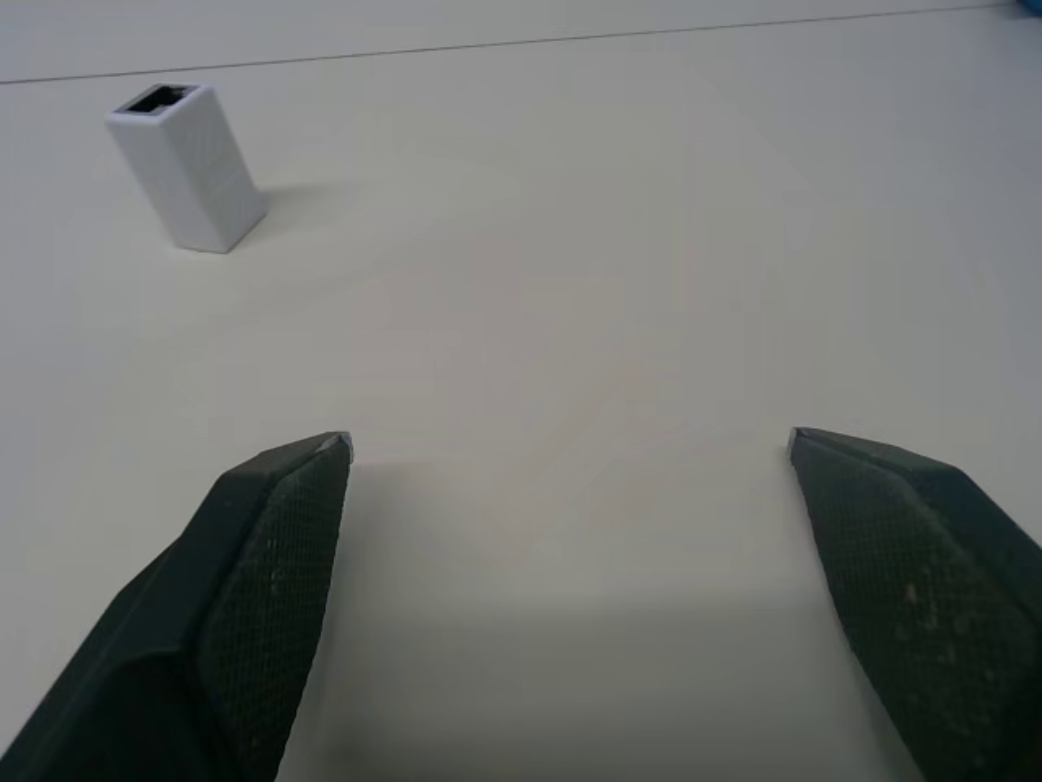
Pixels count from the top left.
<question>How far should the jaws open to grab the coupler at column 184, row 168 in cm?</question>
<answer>My estimate is 2.3 cm.</answer>
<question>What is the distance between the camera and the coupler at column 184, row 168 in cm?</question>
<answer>Roughly 13.7 cm from the viewpoint.</answer>
